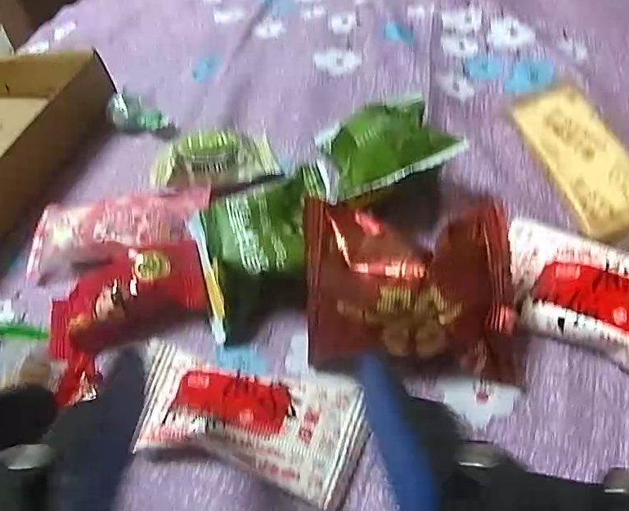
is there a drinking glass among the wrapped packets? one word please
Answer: no
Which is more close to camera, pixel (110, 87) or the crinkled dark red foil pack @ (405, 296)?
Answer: the crinkled dark red foil pack @ (405, 296)
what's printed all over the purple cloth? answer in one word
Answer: flowers
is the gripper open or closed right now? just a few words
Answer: it's open
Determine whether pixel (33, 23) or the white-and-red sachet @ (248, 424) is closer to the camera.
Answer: the white-and-red sachet @ (248, 424)
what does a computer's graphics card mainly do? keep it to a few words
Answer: renders images for the display
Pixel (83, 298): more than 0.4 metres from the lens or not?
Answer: no
